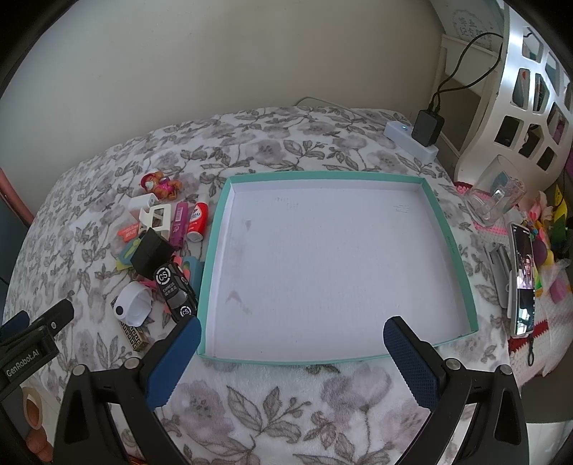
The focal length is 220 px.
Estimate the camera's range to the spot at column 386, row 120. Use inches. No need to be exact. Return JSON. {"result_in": 17}
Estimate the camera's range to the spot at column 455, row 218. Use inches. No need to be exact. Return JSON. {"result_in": 11}
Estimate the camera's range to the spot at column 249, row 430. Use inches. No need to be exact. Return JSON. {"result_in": 6}
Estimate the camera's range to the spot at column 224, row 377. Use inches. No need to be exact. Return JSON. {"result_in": 7}
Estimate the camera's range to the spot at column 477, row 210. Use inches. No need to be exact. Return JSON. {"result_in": 11}
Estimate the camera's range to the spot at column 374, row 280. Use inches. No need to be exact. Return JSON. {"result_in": 9}
